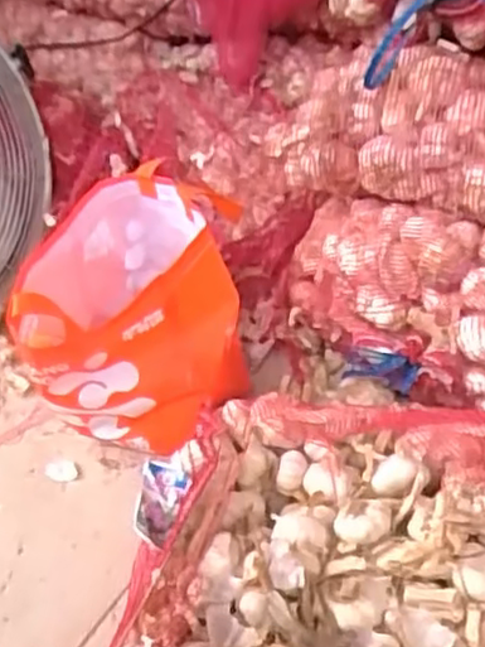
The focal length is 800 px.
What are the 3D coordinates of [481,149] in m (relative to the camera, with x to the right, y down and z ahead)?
(0.222, -0.162, 0.753)

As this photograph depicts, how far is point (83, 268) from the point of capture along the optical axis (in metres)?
0.92

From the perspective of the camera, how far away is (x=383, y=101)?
809mm

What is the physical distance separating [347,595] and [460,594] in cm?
8.8

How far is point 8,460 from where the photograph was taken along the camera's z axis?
933 millimetres

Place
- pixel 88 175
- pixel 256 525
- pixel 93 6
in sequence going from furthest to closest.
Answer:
pixel 93 6, pixel 88 175, pixel 256 525

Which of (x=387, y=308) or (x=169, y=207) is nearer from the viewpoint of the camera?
(x=387, y=308)

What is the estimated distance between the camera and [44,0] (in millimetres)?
1310

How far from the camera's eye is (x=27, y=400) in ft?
3.32

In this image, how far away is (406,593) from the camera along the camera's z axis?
0.64m

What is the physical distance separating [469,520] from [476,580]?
4.7 cm

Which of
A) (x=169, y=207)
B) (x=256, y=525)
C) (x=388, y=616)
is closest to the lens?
(x=388, y=616)

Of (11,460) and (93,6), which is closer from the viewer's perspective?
(11,460)

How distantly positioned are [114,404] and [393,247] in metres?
0.34

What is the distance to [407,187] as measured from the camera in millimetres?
796

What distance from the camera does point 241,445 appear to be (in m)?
0.78

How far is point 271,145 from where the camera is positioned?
2.883 ft

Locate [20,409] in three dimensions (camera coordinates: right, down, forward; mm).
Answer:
(-284, 109, 1004)

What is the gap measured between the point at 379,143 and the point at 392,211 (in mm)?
76

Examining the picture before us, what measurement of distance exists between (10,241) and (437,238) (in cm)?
62.5

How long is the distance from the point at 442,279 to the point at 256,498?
278 mm

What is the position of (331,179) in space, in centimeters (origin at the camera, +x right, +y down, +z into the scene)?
(9.3, -15.1, 84.0)

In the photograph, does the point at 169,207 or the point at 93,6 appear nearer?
the point at 169,207
